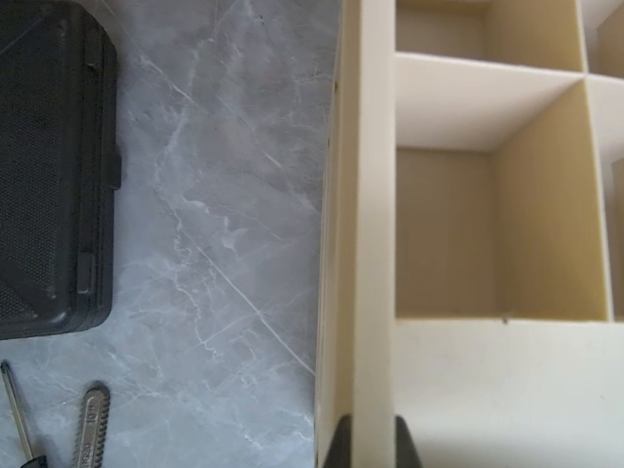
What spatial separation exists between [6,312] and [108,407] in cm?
10.1

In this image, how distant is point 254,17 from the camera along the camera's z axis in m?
0.396

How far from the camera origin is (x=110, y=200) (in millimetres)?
348

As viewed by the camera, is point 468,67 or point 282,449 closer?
point 468,67

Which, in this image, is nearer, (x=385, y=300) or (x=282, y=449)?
(x=385, y=300)

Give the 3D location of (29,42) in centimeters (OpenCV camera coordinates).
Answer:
(-20.2, -13.2, 32.2)

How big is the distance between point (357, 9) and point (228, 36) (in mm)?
332

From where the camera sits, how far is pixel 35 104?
0.315 meters

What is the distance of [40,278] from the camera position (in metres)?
0.297

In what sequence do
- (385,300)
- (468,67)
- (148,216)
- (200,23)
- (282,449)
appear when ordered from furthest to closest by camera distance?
(200,23)
(148,216)
(282,449)
(468,67)
(385,300)

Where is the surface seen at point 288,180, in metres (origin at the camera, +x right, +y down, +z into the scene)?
(-0.018, -0.046, 0.373)

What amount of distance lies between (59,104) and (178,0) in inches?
6.17

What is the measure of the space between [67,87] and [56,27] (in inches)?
1.78

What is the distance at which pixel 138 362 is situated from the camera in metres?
0.351

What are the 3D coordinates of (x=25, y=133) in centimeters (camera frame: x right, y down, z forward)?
(-19.6, -6.7, 31.2)

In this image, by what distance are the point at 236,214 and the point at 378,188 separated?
297 mm

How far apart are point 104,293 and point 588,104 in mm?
333

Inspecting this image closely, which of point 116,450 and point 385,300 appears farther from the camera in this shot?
point 116,450

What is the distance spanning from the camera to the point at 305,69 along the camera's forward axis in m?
0.389

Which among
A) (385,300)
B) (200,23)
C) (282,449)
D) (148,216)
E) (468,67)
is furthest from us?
(200,23)

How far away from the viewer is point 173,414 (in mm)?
345

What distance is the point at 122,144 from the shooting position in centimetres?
37.7

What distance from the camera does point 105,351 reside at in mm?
352
